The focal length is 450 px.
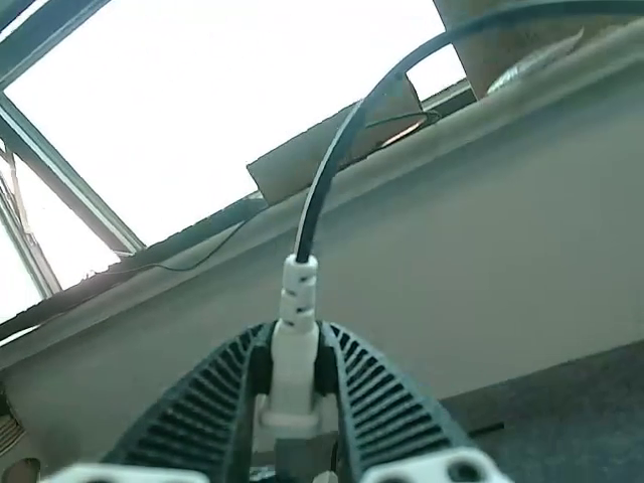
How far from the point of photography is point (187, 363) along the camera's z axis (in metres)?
0.551

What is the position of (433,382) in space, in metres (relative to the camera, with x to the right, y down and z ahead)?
(0.105, 0.154, 0.496)

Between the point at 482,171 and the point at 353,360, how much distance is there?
0.364m

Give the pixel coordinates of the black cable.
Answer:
(343, 152)

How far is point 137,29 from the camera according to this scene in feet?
2.020

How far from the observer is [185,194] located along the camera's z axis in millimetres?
836

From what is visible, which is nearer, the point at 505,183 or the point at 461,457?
the point at 461,457

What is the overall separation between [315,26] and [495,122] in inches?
12.86

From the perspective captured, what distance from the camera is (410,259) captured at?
18.59 inches

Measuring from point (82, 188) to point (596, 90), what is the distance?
34.27 inches

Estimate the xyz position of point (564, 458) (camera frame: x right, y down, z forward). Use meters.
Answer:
(0.171, 0.163, 0.343)

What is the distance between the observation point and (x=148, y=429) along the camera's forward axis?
8.0cm

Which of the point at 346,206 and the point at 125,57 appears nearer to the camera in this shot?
the point at 346,206

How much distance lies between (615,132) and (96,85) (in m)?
0.729

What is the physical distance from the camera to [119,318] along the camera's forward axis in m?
0.554

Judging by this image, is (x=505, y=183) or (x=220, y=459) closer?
(x=220, y=459)

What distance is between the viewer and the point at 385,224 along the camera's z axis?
470 mm

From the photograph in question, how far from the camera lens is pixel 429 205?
17.85 inches
